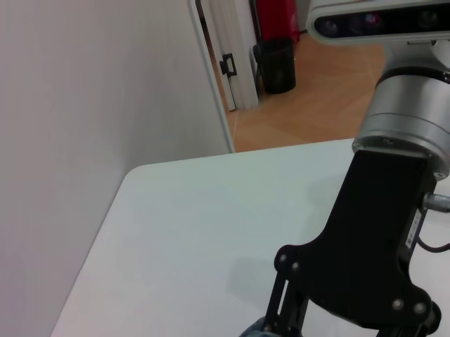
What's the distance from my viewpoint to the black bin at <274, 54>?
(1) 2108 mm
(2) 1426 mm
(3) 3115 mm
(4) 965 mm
(1) 2108 mm
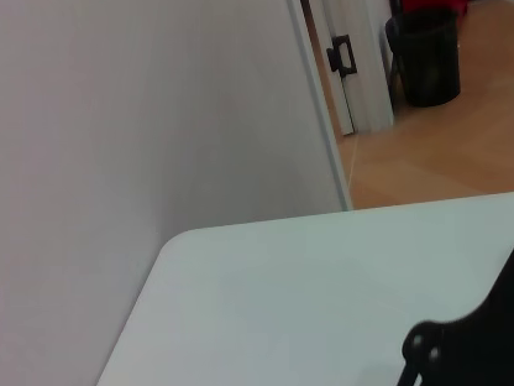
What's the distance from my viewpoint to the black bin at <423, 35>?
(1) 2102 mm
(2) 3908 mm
(1) 2102 mm
